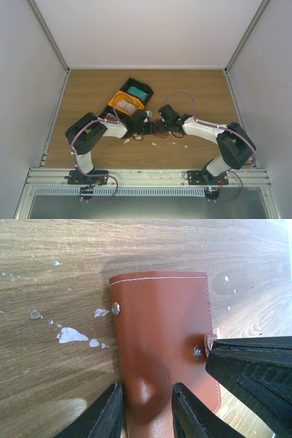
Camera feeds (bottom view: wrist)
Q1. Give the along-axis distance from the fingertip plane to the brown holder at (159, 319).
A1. 1.5 cm

